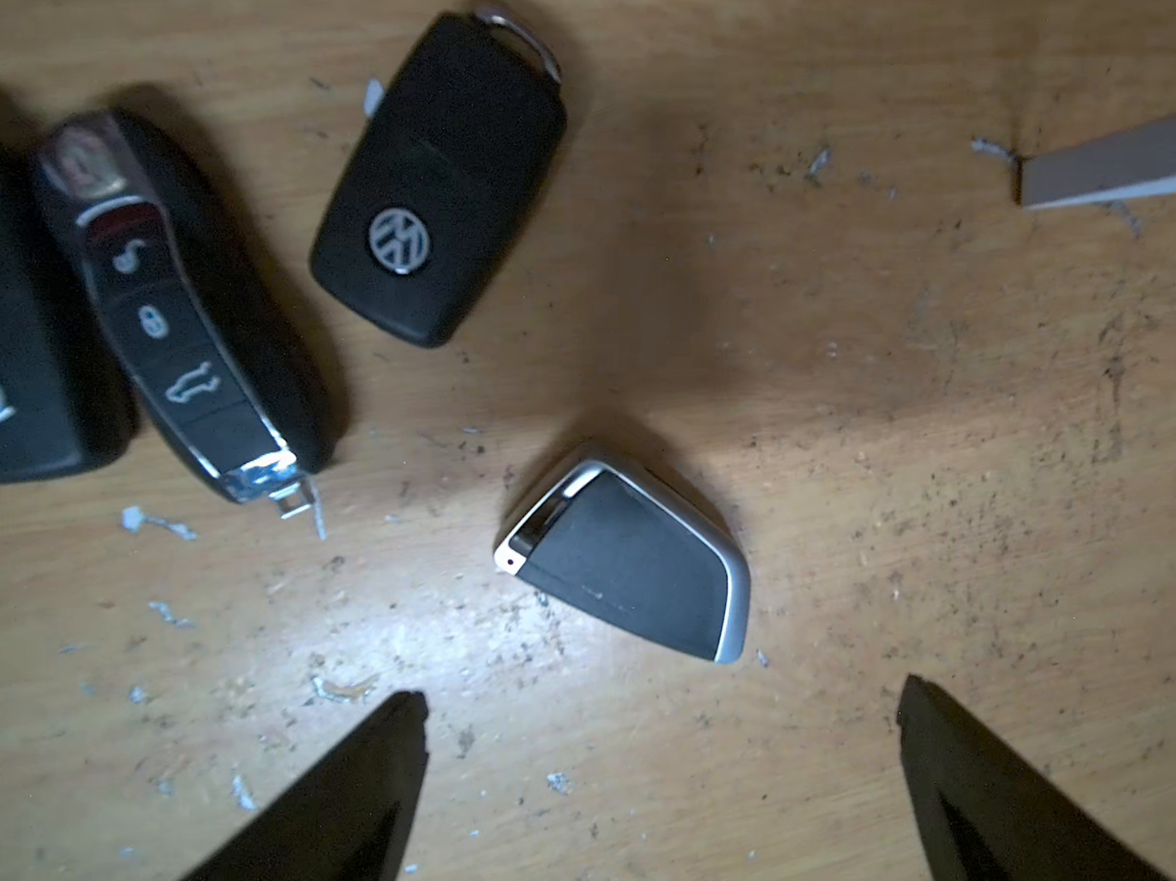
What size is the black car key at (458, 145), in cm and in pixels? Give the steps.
Actual size ≈ 7.1 cm
Edges: (371, 321), (519, 24)
Size in the image = √((519 - 371)² + (321 - 24)²) = 332 px
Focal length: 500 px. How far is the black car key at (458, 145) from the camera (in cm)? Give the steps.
Depth = focal length × actual size / size in the image = 500 × 7.1 / 332 = 10.7 cm
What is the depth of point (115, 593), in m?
0.127
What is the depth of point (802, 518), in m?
0.156
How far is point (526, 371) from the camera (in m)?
0.133
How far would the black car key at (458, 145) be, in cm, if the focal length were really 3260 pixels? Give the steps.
Depth = focal length × actual size / size in the image = 3260 × 7.1 / 332 = 69.7 cm
